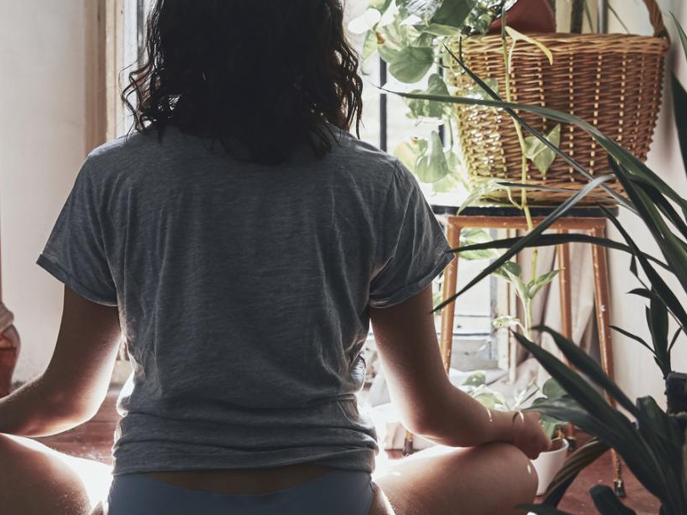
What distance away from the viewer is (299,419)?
59.4 inches

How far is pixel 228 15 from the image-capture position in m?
1.46

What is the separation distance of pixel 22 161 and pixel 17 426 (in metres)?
1.53

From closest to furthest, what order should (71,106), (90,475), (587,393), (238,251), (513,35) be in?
(587,393) < (238,251) < (90,475) < (513,35) < (71,106)

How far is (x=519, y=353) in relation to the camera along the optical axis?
3085 millimetres

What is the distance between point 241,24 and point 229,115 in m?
0.11

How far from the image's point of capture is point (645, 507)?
2.25 metres

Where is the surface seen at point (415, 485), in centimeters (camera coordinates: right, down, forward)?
(10, 33, 172)

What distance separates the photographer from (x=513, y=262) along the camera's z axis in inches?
107

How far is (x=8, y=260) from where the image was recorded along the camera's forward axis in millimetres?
3163

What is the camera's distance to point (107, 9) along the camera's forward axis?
3.12 m

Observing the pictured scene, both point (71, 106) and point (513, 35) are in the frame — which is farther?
point (71, 106)

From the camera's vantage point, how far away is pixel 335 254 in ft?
4.93

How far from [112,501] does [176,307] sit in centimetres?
27

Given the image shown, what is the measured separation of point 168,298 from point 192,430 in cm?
17

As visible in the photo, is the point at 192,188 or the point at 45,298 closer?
the point at 192,188

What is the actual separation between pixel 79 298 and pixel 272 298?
315 mm

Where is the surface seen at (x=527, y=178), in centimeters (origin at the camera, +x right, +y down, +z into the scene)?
(35, -15, 230)

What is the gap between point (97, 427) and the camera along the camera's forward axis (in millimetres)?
2785

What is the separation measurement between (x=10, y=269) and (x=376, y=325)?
179cm

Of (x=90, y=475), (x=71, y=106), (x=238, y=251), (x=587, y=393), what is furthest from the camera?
(x=71, y=106)

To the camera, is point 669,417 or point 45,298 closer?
point 669,417

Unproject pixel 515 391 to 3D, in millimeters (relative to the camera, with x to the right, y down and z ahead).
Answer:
(406, 316, 2835)
